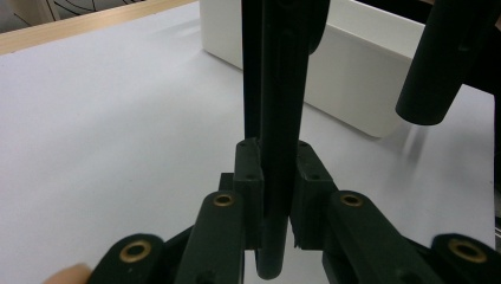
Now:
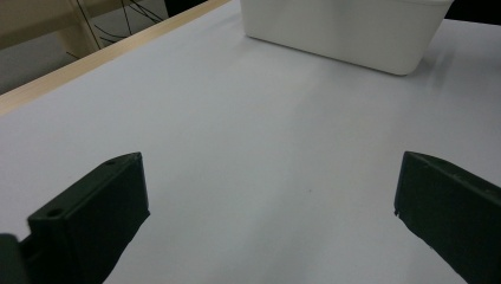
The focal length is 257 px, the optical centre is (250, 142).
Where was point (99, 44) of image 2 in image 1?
[54, 12]
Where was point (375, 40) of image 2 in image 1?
[351, 93]
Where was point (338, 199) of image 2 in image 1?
out of view
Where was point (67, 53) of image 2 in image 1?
[15, 15]
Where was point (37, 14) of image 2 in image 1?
out of view
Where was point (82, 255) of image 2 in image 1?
on the gripper
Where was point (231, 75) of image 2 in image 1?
[170, 103]
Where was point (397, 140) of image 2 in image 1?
hidden
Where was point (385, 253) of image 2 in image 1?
out of view
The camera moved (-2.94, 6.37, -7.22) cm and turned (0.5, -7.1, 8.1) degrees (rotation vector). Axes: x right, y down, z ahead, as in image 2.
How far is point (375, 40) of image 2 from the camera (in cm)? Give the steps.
Match in image 1: (351, 93)
Lens distortion: small
With the camera's turn undone = (351, 93) rotated by (-0.5, 7.1, -8.1) degrees = (381, 76)
Disparity in y = 76 − 40 = 36 px
Pixels from centre = 76 − 142 = -66 px
Depth = (focal length × move down − pixels from centre × move ahead) / disparity = (257 × 6.37 − (-66) × (-7.22)) / 36 = (1637.09 − 476.52) / 36 = 1160.57 / 36 = 32.2 cm
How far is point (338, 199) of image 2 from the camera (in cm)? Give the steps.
Match in image 1: out of view, so can't triangulate
Depth by eye ≈ 21.7 cm
